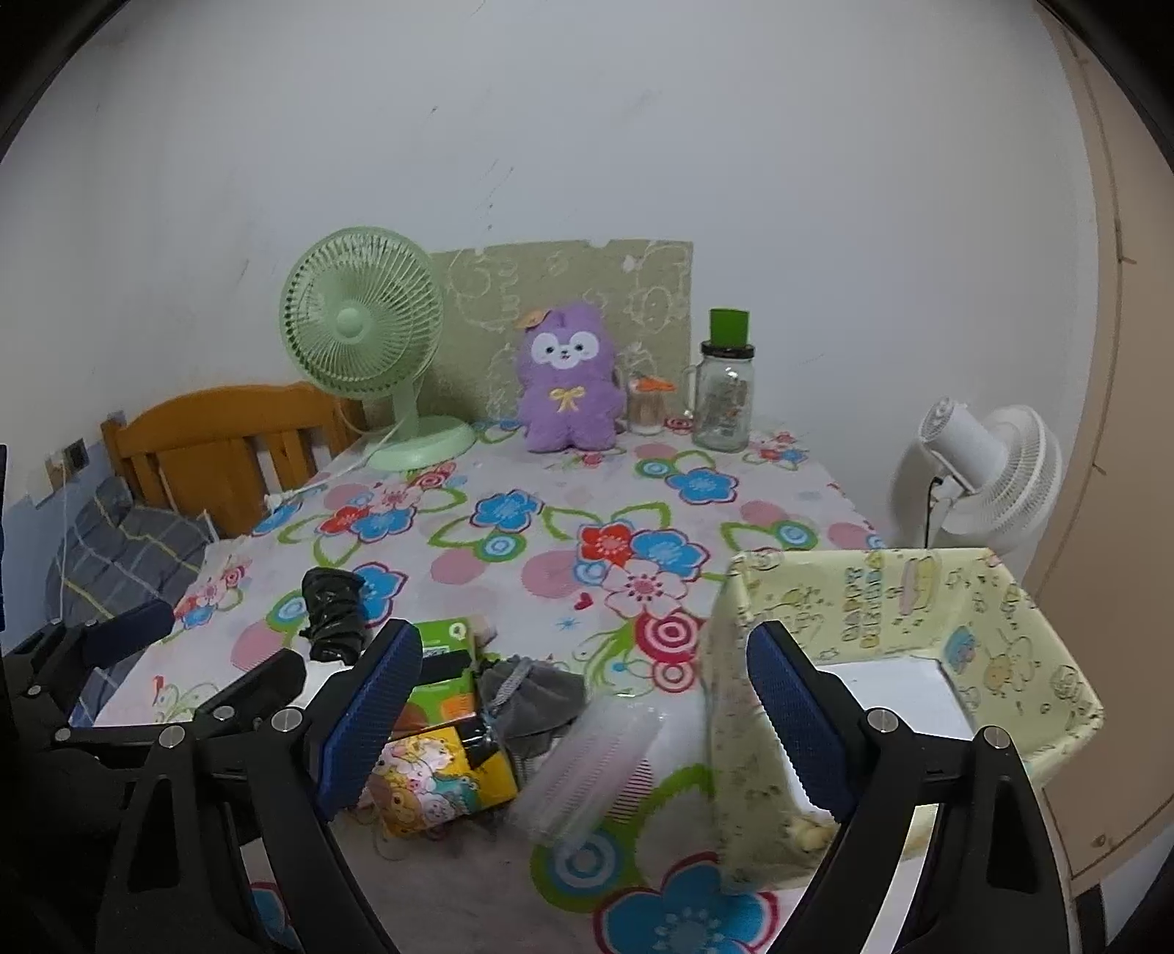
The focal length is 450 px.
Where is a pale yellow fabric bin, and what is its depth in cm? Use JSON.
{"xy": [902, 676], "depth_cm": 23.7}
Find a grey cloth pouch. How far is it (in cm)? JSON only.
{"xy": [535, 704], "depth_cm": 22.9}
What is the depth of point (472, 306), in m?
0.652
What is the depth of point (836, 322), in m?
0.620
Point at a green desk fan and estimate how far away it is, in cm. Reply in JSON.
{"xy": [368, 345], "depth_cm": 46.3}
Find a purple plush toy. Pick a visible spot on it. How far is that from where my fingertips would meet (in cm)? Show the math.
Where the fingertips would meet: pixel (587, 627), depth ≈ 12.9 cm
Purple plush toy: pixel (563, 382), depth ≈ 58.2 cm
Forward = object depth - fingertip depth = 58.2 - 12.9 = 45.3 cm
Right of the fingertips ≈ -2.7 cm
Down from the fingertips ≈ -19.5 cm
Straight-line distance = sqrt(forward^2 + right^2 + down^2) = sqrt(45.3^2 + (-2.7)^2 + (-19.5)^2) = 49.4 cm
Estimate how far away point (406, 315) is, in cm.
46.0
